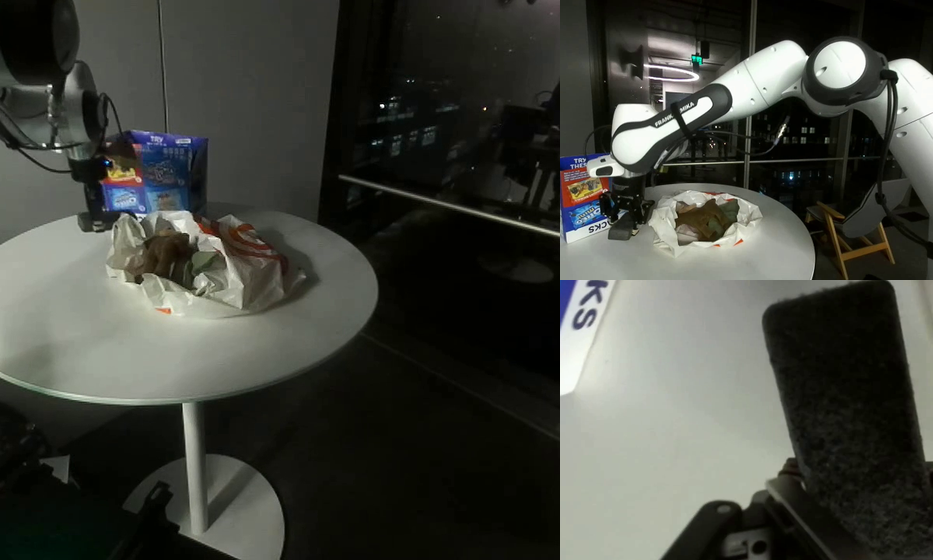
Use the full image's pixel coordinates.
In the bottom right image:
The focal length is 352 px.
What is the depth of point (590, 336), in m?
0.23
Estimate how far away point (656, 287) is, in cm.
22.8
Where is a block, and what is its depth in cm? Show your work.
Position in the image: (846, 399)
Edge pixels: (791, 439), (917, 415)
Apparent span = √((917 − 791)² + (439 − 415)²) = 128 px
Physical span ≈ 5.0 cm
Distance from the camera = focal length × physical span ÷ apparent span = 352 × 5.0 ÷ 128 = 13.8 cm
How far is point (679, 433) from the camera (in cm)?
25.6
